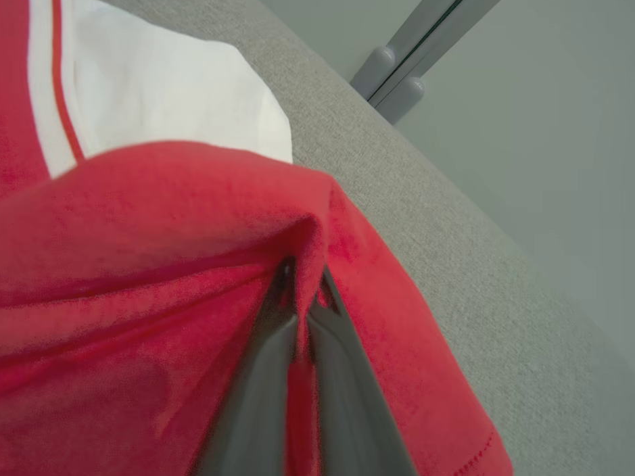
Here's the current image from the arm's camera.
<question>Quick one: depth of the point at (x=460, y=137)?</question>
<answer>Approximately 22.5 inches.</answer>
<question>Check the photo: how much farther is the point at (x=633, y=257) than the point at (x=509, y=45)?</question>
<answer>Approximately 4.8 inches.</answer>
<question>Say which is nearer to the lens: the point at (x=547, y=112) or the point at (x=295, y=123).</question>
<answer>The point at (x=295, y=123).</answer>
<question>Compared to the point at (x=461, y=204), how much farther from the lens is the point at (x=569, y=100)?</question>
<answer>Approximately 7.2 inches.</answer>
